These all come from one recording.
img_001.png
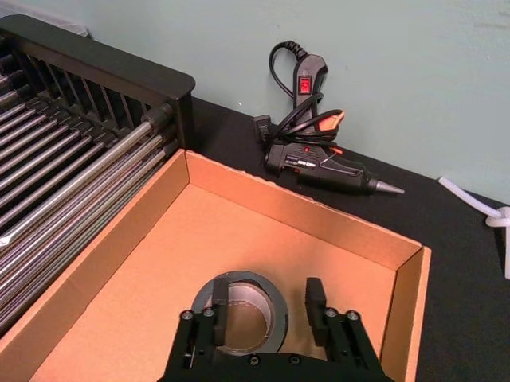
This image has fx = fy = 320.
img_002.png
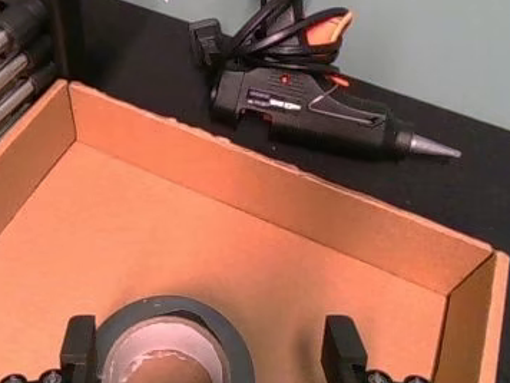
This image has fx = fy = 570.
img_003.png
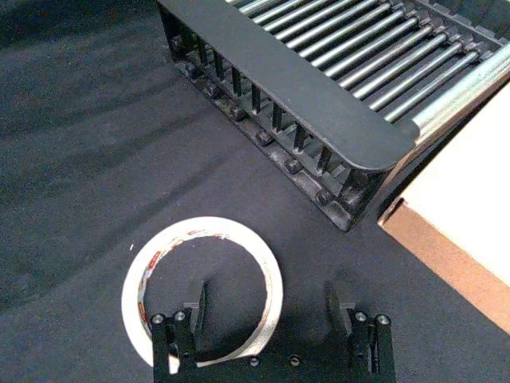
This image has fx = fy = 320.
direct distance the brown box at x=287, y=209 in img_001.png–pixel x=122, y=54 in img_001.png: 7.2 inches
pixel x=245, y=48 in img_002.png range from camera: 10.5 inches
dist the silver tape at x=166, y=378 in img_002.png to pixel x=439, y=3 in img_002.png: 8.3 inches
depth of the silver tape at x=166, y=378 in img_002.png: 8.5 inches
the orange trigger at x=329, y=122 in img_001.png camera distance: 10.5 inches
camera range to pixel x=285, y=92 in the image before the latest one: 10.9 inches
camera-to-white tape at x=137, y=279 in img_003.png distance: 7.4 inches
